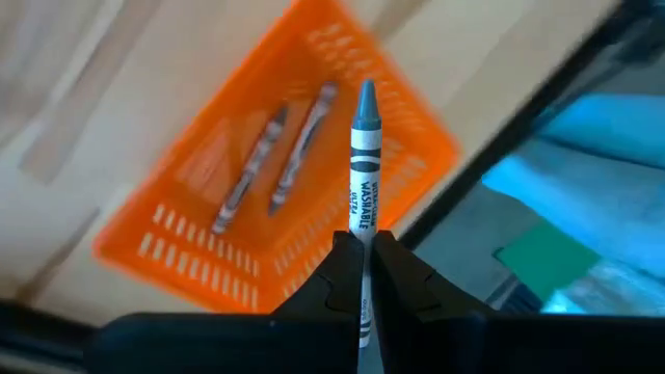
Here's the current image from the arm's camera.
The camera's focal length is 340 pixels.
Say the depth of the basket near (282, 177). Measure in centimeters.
around 21.6 centimeters

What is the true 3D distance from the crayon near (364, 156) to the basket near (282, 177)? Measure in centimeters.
around 13.3 centimeters

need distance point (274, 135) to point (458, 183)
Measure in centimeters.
around 15.0 centimeters

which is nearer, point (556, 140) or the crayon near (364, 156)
the crayon near (364, 156)

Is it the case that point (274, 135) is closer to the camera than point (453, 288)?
no

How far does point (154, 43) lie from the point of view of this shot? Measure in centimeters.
around 16.9 centimeters

